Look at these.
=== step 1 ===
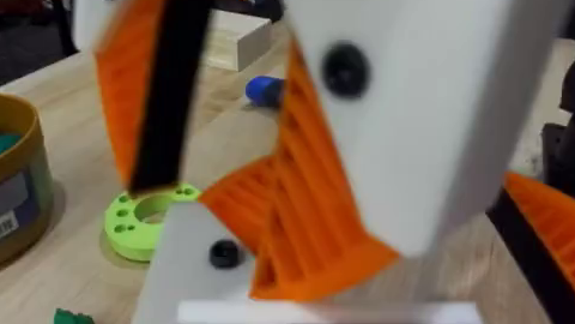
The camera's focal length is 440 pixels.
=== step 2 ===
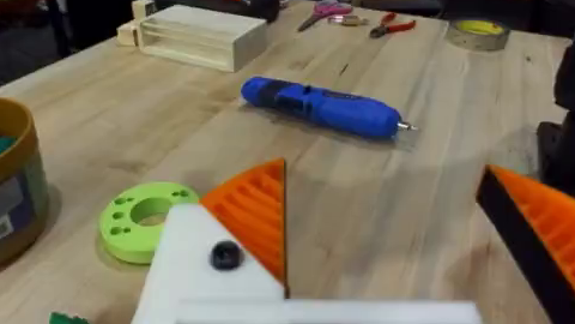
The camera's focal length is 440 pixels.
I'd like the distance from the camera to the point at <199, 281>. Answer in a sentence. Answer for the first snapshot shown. The camera is 11.3 centimetres from the point at <199, 281>.
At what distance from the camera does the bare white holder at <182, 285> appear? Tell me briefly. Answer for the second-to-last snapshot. Approximately 10.9 centimetres.
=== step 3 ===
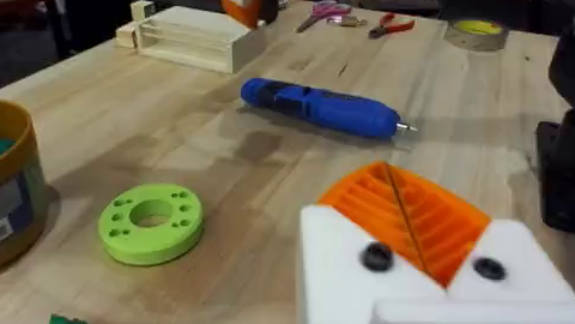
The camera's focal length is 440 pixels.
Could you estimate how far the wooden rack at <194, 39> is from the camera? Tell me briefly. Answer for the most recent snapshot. Close to 68.9 centimetres.
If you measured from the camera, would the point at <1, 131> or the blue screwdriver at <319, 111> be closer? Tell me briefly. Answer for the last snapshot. the point at <1, 131>
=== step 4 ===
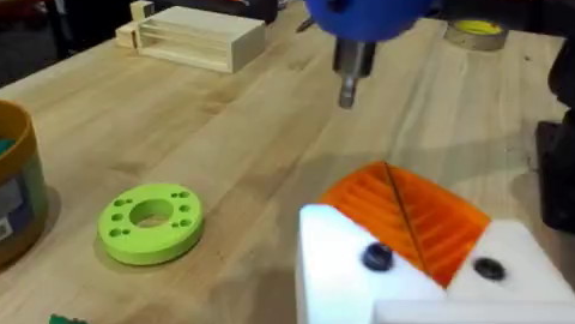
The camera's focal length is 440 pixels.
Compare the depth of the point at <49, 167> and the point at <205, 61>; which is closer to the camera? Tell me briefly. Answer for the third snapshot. The point at <49, 167>.
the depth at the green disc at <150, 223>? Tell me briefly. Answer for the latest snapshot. Approximately 39.5 centimetres.
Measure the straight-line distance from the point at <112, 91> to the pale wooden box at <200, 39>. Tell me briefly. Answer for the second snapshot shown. Around 16.5 centimetres, point to point.
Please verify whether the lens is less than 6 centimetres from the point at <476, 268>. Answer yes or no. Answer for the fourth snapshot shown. No
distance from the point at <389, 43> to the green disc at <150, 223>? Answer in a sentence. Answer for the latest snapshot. I'd say 57.5 centimetres.
